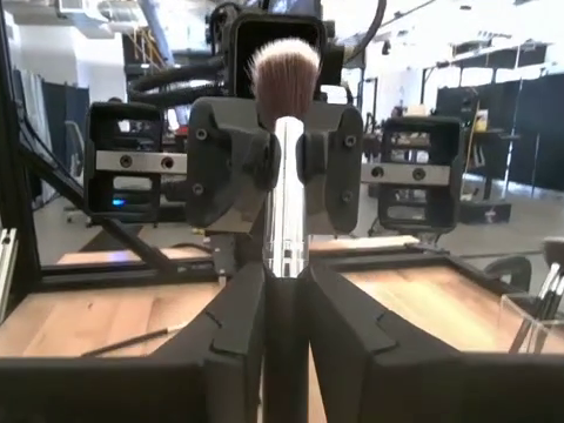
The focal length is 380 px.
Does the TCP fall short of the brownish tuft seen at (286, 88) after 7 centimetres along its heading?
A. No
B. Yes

A. No

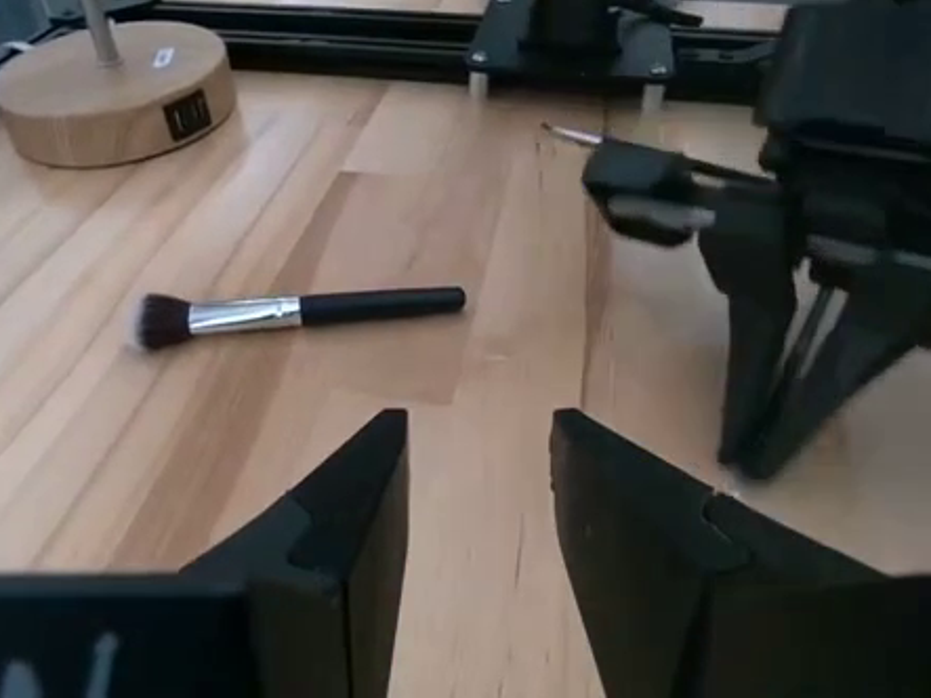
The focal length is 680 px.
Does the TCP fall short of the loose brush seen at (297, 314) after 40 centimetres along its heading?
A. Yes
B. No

B. No

